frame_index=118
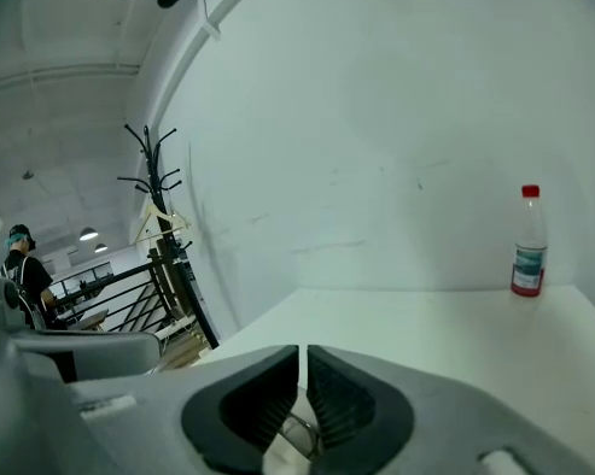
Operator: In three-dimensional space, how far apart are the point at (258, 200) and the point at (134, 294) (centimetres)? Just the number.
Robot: 351.3
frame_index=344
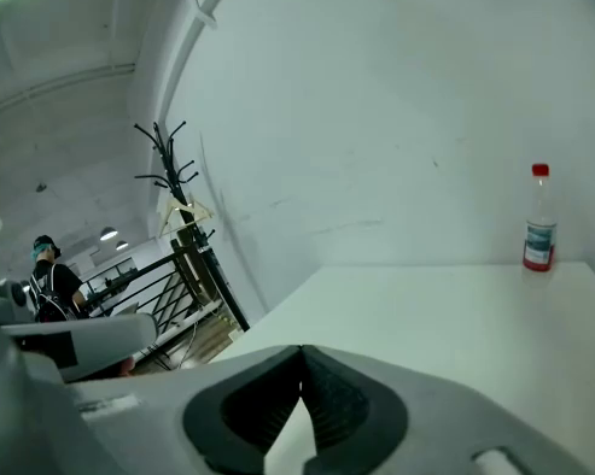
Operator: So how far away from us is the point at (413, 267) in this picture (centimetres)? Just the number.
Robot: 46.9
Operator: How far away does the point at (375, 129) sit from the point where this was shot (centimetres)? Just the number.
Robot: 42.1
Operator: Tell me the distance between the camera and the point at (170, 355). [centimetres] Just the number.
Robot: 186.8
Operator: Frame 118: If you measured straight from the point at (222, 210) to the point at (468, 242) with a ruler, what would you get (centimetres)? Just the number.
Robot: 96.6
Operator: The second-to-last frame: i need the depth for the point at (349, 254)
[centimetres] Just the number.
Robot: 51.9
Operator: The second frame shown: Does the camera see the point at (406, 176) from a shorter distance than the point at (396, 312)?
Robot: no
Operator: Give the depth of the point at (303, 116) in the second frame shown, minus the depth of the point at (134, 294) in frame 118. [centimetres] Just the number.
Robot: -199.1
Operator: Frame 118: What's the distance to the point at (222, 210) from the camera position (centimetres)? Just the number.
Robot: 89.0
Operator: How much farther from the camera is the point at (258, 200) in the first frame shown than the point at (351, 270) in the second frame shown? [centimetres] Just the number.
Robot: 11.1
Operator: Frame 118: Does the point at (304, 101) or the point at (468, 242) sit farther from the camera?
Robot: point at (304, 101)
